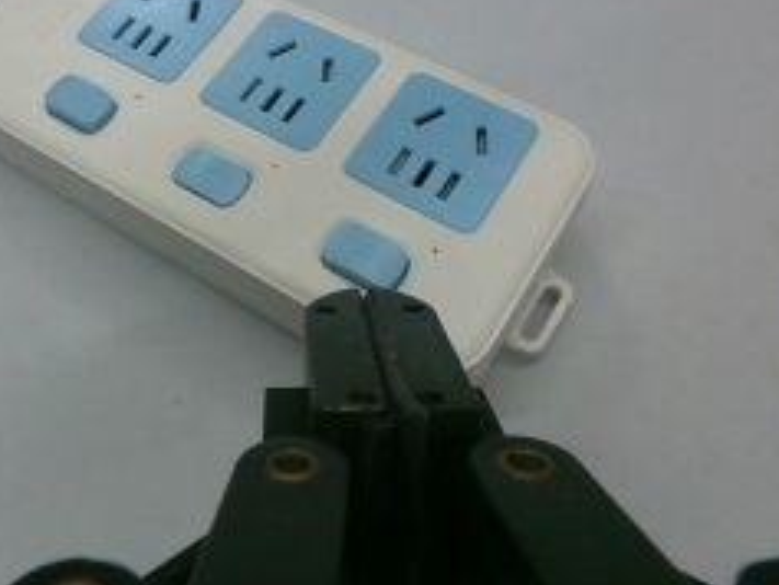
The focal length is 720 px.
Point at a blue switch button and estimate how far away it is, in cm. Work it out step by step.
Pixel: (359, 254)
Edge pixels: (327, 238), (403, 276)
Size in the image = √((403 - 327)² + (276 - 238)²) = 85 px
True size ≈ 1.9 cm
Depth = focal length × true size / size in the image = 720 × 1.9 / 85 = 16.1 cm
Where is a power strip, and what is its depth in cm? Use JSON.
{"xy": [323, 169], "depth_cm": 16.4}
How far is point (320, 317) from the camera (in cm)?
10.9
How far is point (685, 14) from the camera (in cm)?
20.8
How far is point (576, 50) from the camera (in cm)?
20.7
